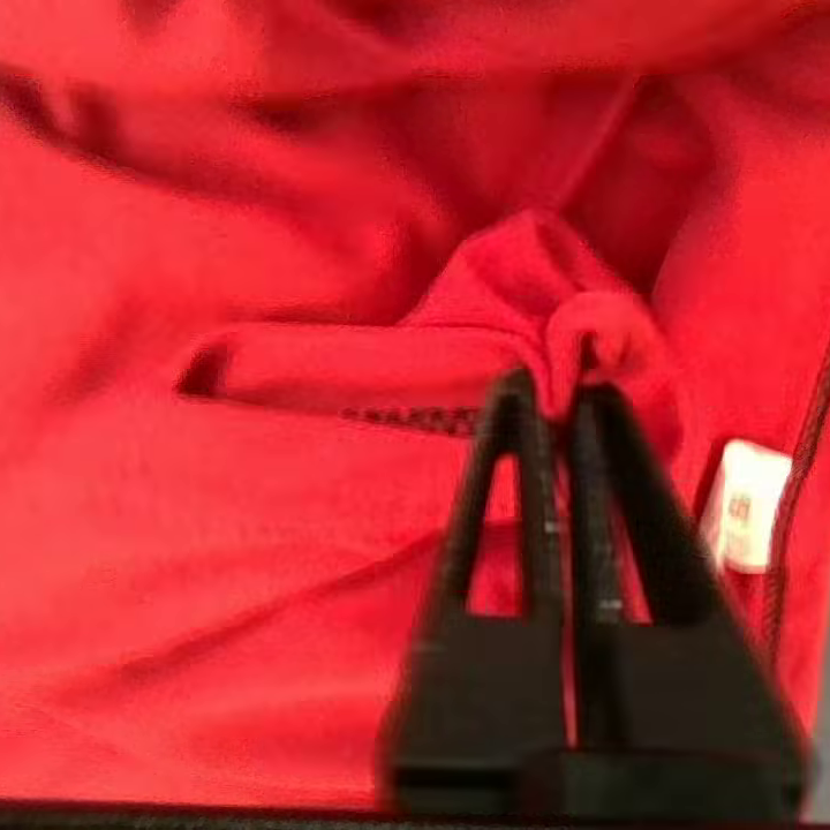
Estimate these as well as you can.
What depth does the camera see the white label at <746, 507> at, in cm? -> I'd estimate 15 centimeters.
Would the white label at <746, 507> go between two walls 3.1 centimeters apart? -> yes
